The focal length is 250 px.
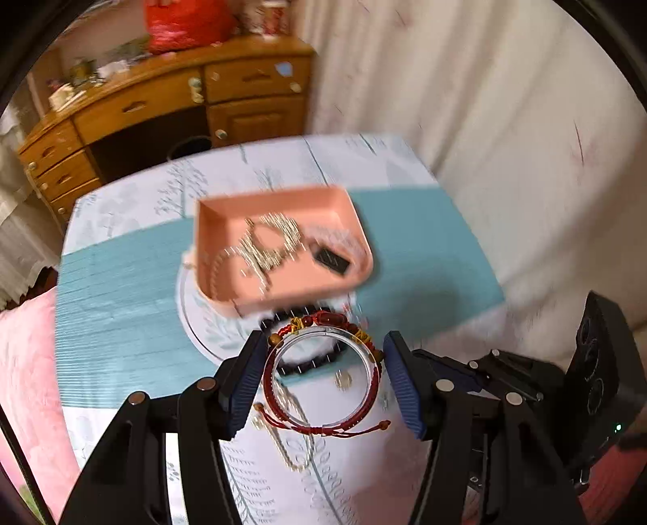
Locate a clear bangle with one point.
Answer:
(366, 351)

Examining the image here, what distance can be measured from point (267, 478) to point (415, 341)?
0.727 feet

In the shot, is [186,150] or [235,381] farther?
[186,150]

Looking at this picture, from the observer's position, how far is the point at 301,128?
32.32 inches

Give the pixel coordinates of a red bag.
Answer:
[182,24]

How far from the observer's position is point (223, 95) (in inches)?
23.58

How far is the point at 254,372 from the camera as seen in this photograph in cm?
10.1

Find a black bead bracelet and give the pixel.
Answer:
[311, 363]

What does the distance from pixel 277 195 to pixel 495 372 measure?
0.915ft

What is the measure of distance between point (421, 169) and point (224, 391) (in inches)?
18.12

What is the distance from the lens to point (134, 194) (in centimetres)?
29.6

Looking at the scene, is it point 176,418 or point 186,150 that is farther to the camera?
point 186,150

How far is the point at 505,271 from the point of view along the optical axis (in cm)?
31.4

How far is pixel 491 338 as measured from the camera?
28.1 cm

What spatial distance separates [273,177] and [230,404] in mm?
327

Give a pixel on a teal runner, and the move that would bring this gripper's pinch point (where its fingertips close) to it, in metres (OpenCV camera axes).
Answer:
(121, 282), offset (-0.253, -0.023, 0.108)

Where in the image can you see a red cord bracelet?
(282, 404)

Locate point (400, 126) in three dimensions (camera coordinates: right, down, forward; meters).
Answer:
(0.172, -0.322, 0.455)

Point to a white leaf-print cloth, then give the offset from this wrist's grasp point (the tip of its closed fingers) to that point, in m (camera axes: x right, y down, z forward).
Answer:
(364, 464), offset (0.043, 0.162, 0.068)

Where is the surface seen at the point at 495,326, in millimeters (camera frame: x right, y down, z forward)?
(250, 75, 291)

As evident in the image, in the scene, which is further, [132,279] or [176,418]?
[132,279]

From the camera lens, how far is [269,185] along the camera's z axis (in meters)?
0.333

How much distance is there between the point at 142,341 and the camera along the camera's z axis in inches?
8.53
